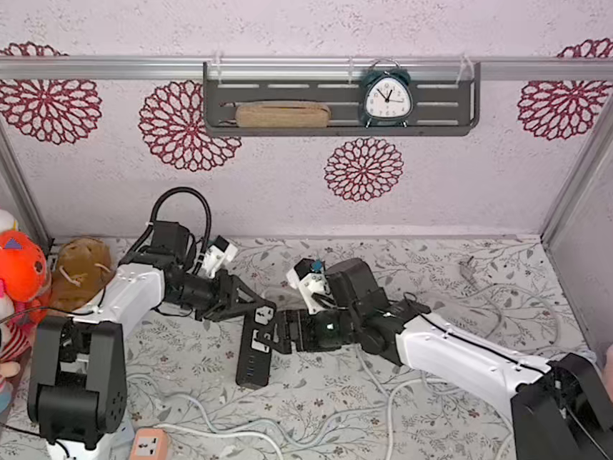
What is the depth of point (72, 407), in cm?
57.8
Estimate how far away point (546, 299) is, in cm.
113.5
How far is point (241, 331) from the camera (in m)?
0.949
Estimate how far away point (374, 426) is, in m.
0.946
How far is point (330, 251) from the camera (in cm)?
122.6
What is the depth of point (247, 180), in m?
1.164
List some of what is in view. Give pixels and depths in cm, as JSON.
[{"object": "white power cord", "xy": [276, 442], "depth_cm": 92.1}, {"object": "teal alarm clock", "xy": [386, 96], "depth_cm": 91.5}, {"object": "tan pouch on shelf", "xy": [252, 113], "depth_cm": 90.1}, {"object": "orange plush toy", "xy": [16, 268], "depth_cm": 92.1}]
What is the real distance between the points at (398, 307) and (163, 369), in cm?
50.8
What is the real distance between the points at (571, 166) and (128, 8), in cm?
93.3
